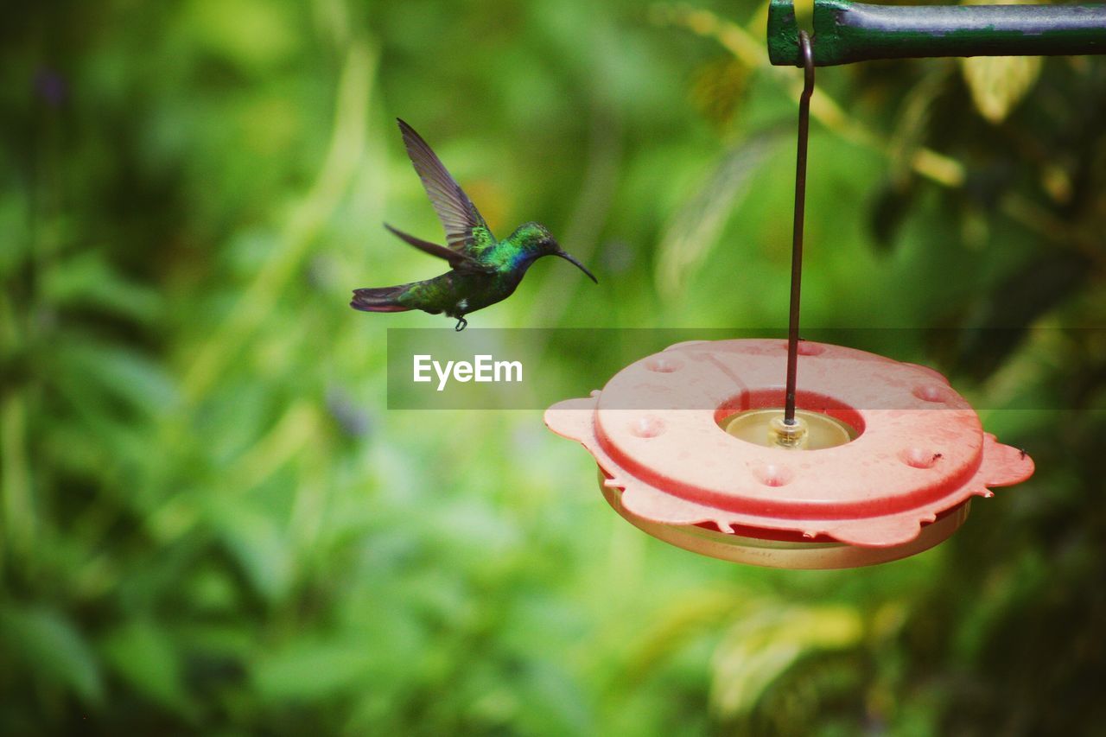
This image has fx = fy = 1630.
depth of the red plastic feeder @ (781, 476)
Measure in centimeters. Leave out the unit.
Answer: 71.2
Please estimate how far the feeder base @ (785, 548) lies from the red plastic feeder @ (781, 476). Measure in centimeters. Leave out the unit.
Answer: 3.1
Along the viewing direction, how far away is point (448, 291) in centimeters? Leave out the unit.
Answer: 75.7
what depth is the metal hanging wire at
Measure in centimeters. Leave out the unit.
Answer: 68.8
The feeder base is less than 200 centimeters from camera, true? Yes or no?
Answer: yes
